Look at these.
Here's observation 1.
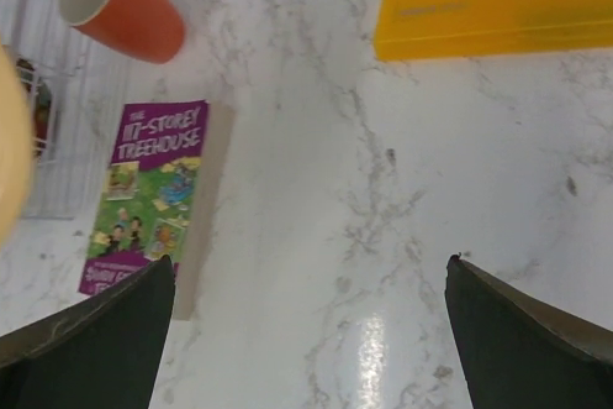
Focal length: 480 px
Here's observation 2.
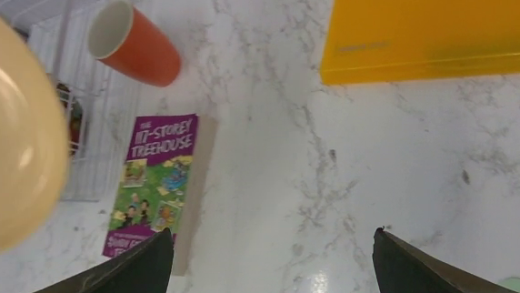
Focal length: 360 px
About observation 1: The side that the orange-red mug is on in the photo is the left.
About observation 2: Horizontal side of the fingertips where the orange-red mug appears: left
